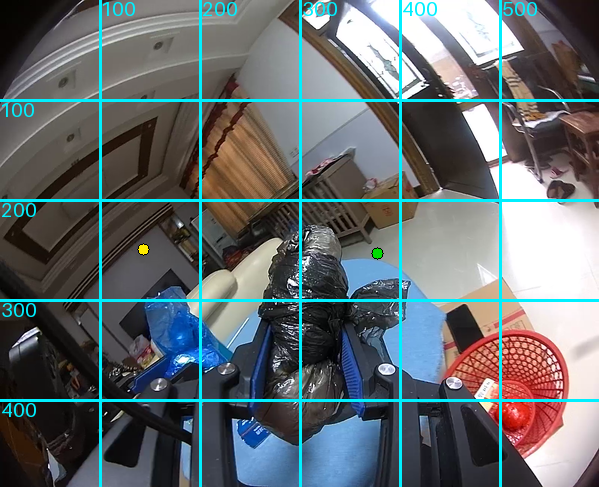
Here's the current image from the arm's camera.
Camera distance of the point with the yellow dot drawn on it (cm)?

386 cm

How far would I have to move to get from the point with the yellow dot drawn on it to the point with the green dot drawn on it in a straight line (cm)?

432 cm

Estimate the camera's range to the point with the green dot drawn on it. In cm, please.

198 cm

